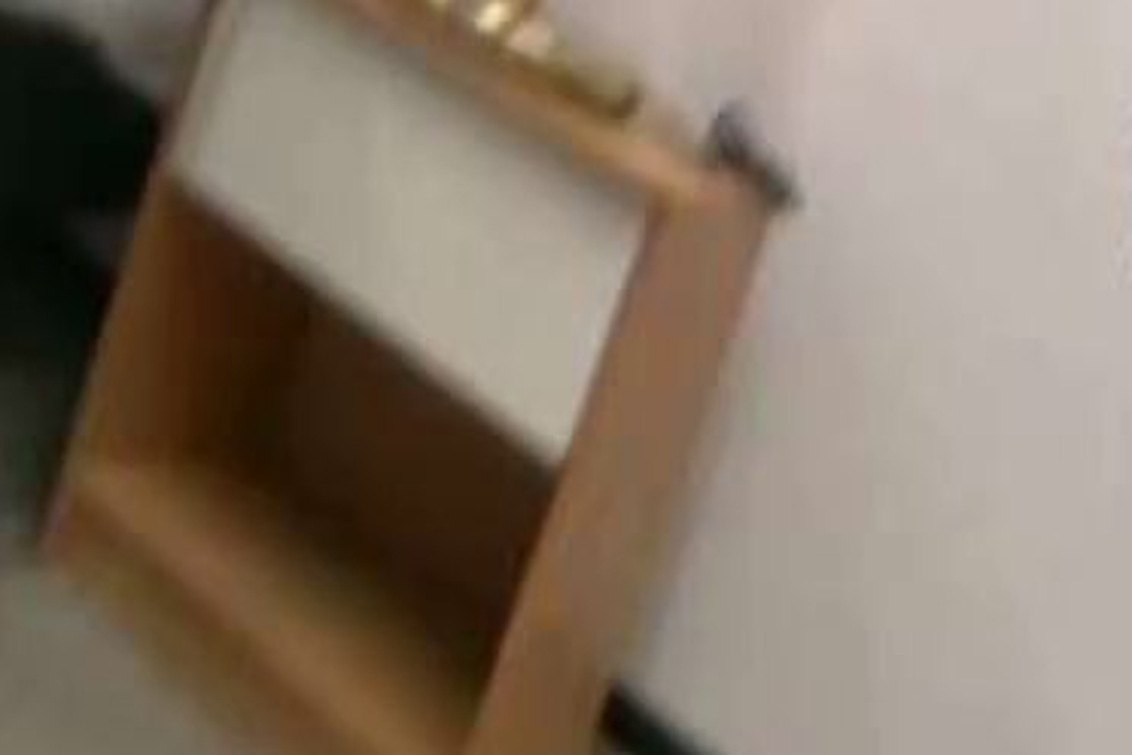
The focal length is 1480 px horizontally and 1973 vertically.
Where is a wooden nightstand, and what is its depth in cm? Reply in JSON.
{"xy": [421, 315], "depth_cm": 103.5}
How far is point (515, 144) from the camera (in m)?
1.01
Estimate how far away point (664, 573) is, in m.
1.35
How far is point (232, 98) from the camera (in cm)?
110.3
